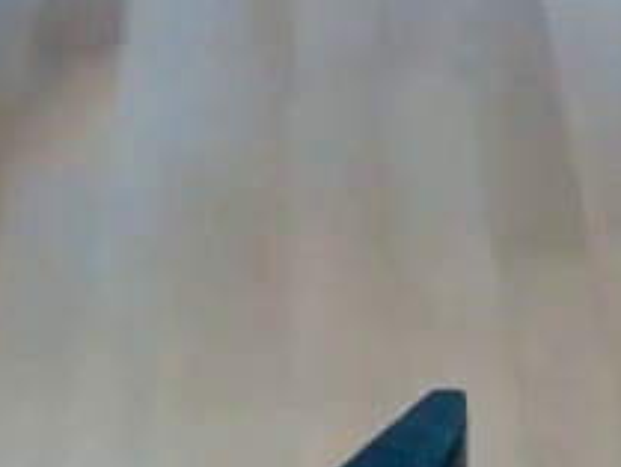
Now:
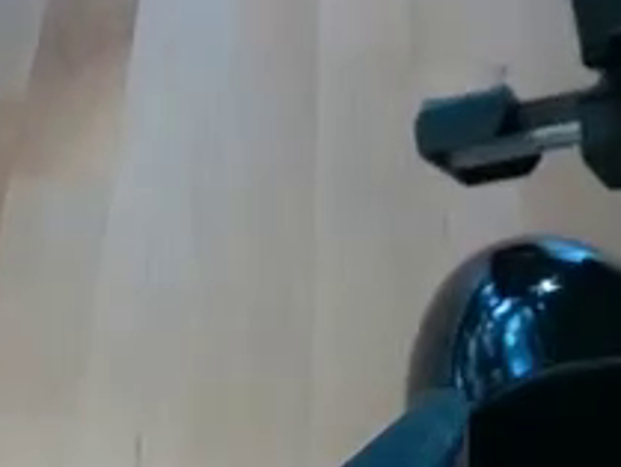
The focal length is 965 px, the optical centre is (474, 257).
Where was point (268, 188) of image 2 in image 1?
[253, 173]
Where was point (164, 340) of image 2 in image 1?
[159, 308]
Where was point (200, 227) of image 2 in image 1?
[190, 208]
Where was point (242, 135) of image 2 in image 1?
[226, 126]
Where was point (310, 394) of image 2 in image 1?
[296, 353]
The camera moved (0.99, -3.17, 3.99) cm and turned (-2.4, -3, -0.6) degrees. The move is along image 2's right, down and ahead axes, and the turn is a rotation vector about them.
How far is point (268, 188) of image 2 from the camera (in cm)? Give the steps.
Same point in image 1: (253, 173)
Lens distortion: small
Corrected for the turn = (253, 173) rotated by (2.4, 3, 0.6) degrees = (306, 131)
Shift in y = 131 − 188 = -57 px
Pixels from centre = 131 − 257 = -126 px
Depth = (focal length × move down − pixels from centre × move ahead) ÷ shift = (965 × (-3.17) − (-126) × 3.99) ÷ (-57) = (-3059.05 − (-502.74)) ÷ (-57) = -2556.31 ÷ (-57) = 44.8 cm
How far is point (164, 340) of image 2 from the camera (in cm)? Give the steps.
Same point in image 1: (159, 308)
Lens distortion: small
Corrected for the turn = (159, 308) rotated by (2.4, 3, 0.6) degrees = (214, 264)
Shift in y = 264 − 340 = -76 px
Pixels from centre = 264 − 257 = 7 px
Depth = (focal length × move down − pixels from centre × move ahead) ÷ shift = (965 × (-3.17) − 7 × 3.99) ÷ (-76) = (-3059.05 − 27.93) ÷ (-76) = -3086.98 ÷ (-76) = 40.6 cm
